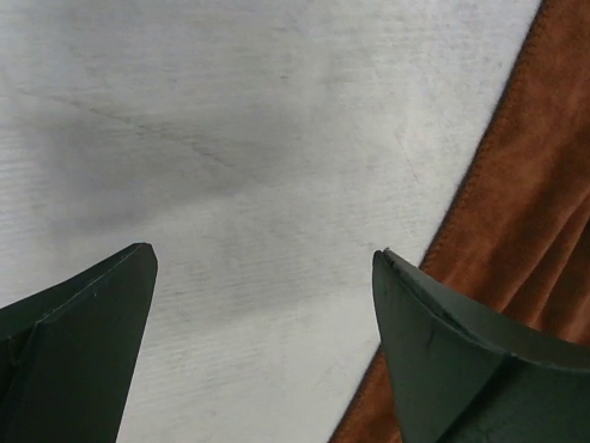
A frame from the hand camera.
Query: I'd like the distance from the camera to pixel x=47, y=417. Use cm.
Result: The distance from the camera to pixel x=47, y=417 comes out to 8.2 centimeters.
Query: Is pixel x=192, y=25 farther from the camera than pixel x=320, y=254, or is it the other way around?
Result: Between pixel x=192, y=25 and pixel x=320, y=254, the more distant from the lens is pixel x=320, y=254.
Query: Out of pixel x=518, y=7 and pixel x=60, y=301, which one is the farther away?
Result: Of the pair pixel x=518, y=7 and pixel x=60, y=301, the one farther out is pixel x=518, y=7.
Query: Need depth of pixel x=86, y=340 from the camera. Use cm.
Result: Pixel x=86, y=340 appears at a camera distance of 9.8 centimeters.
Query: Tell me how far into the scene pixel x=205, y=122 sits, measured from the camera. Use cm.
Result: The depth of pixel x=205, y=122 is 17.9 centimeters.
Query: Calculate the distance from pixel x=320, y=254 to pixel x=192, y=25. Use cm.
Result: Pixel x=320, y=254 and pixel x=192, y=25 sit about 11.7 centimeters from each other.
